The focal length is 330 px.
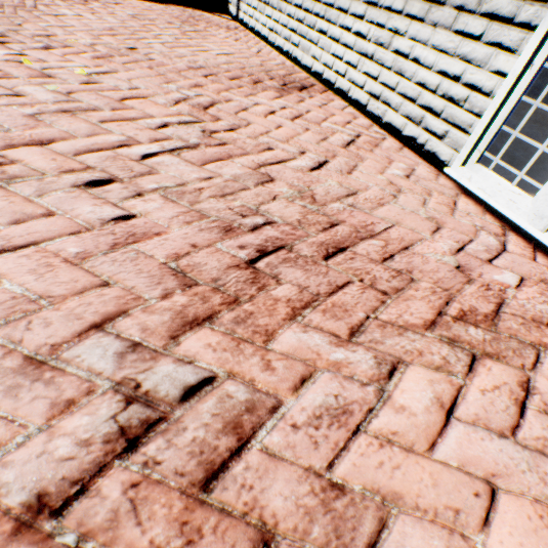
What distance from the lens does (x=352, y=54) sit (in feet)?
10.1

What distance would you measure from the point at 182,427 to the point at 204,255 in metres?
0.70

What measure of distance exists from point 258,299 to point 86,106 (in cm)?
190

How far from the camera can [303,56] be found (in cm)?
377

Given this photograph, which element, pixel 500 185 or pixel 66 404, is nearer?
pixel 66 404

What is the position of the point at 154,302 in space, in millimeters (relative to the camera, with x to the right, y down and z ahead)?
(-439, 104, 1172)

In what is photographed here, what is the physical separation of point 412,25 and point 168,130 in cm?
199

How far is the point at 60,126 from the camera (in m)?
1.86

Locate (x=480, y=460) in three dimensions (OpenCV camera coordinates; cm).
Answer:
(63, 57, 106)

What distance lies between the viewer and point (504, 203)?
2102mm

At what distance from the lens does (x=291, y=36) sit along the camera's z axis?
3928 mm

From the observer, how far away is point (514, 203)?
2070mm

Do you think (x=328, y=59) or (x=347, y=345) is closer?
(x=347, y=345)

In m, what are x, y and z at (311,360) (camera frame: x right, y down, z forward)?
(0.13, 0.30, 1.16)

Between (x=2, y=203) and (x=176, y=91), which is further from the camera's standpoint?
(x=176, y=91)

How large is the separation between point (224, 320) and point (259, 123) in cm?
188

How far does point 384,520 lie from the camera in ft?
2.89

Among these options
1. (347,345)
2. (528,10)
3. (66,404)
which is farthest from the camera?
(528,10)

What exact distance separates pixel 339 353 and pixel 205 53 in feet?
12.3

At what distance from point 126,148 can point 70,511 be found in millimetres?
1745

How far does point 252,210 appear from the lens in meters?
1.70

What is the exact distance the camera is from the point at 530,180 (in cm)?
251

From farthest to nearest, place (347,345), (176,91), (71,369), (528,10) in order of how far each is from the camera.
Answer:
(176,91), (528,10), (347,345), (71,369)
